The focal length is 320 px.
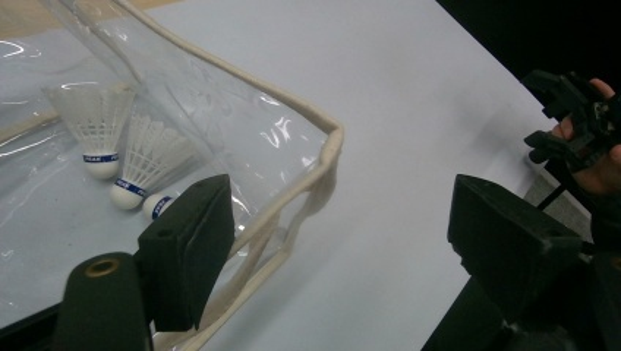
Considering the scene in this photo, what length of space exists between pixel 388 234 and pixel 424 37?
0.39 m

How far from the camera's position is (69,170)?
0.28 m

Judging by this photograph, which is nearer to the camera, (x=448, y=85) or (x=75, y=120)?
(x=75, y=120)

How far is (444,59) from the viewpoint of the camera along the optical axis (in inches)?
21.66

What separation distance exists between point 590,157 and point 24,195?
1.885 feet

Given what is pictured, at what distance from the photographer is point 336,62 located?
1.488 feet

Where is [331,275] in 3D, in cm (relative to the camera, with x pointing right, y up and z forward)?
(2.2, -10.1, 31.8)

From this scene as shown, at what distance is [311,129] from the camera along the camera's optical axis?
387 millimetres

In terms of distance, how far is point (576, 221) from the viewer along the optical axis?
1.42 metres

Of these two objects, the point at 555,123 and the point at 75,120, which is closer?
the point at 75,120

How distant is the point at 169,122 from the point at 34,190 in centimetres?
12.6

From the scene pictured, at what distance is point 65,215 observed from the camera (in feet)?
0.86

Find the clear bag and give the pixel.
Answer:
(293, 146)

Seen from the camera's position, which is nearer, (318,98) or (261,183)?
(261,183)

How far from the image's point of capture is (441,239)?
15.09 inches

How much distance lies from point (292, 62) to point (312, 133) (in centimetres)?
11.3

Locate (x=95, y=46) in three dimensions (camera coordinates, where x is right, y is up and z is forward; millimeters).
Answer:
(-227, 137, 334)

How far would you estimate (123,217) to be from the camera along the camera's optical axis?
0.28 metres
